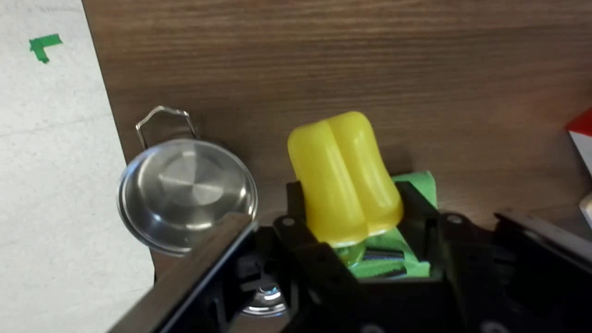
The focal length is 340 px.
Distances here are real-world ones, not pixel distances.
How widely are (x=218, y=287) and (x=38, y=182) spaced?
1.19 meters

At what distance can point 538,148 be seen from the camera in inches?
12.95

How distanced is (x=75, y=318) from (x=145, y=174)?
132.7 centimetres

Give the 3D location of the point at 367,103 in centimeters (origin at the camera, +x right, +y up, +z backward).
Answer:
(6.0, 5.5, -28.9)

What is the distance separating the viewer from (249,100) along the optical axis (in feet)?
0.90

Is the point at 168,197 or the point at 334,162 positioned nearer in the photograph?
the point at 334,162

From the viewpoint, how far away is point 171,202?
293 millimetres

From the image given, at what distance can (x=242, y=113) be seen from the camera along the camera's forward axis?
0.913ft

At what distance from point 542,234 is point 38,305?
156.4cm

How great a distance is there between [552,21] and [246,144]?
0.28 meters

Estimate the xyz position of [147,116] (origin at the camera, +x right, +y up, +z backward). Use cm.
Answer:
(-11.8, 4.1, -26.9)

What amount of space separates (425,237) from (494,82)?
0.750ft

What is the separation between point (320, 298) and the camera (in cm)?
8.1

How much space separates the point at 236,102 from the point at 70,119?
0.92m

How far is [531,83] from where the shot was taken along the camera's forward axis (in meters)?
0.30

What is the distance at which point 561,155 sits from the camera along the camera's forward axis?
1.102 ft

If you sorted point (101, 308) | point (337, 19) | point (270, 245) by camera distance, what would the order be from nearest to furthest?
point (270, 245)
point (337, 19)
point (101, 308)

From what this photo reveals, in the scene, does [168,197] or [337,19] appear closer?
[337,19]

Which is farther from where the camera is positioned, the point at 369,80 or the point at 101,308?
the point at 101,308

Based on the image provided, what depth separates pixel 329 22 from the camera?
0.851 ft

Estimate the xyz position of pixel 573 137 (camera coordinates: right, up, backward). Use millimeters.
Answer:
(262, 29, -321)

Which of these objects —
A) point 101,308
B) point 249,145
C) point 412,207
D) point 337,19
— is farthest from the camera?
point 101,308

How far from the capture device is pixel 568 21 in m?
0.28
